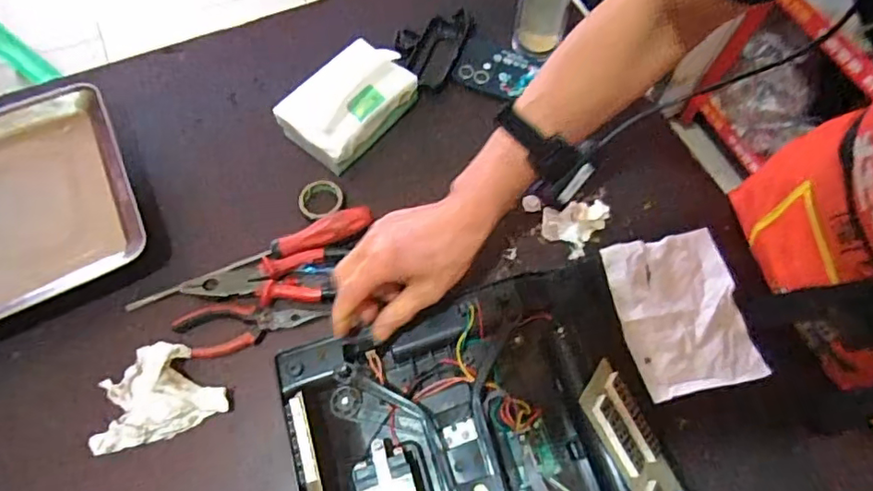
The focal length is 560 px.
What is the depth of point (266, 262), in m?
0.566
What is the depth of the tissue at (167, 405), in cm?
52.0
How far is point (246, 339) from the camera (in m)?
0.547
